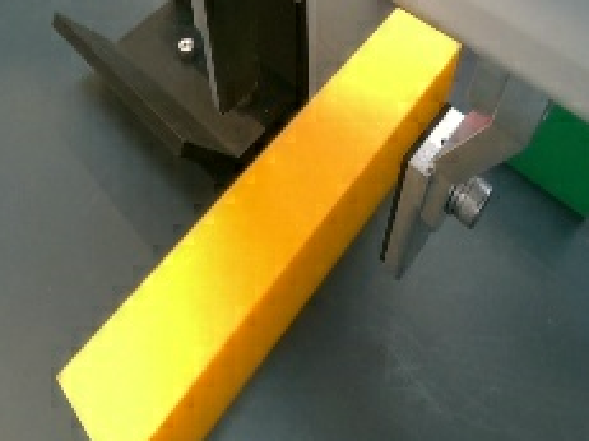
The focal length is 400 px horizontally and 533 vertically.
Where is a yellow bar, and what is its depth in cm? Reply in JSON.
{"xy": [161, 373], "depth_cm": 13.3}
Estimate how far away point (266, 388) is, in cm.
16.6
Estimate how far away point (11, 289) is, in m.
0.195
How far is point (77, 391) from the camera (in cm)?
13.3
